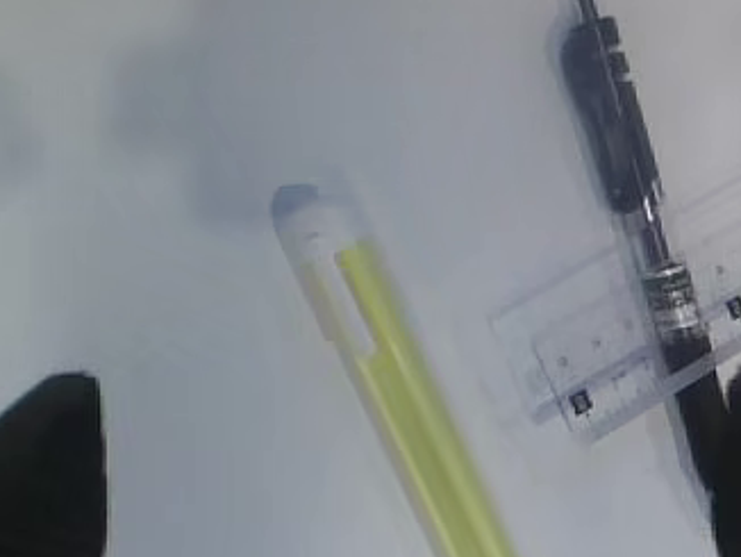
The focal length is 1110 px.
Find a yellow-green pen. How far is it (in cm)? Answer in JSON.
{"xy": [421, 462], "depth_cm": 25.8}
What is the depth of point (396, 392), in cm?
25.5
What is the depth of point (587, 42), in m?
0.28
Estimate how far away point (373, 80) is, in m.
0.27
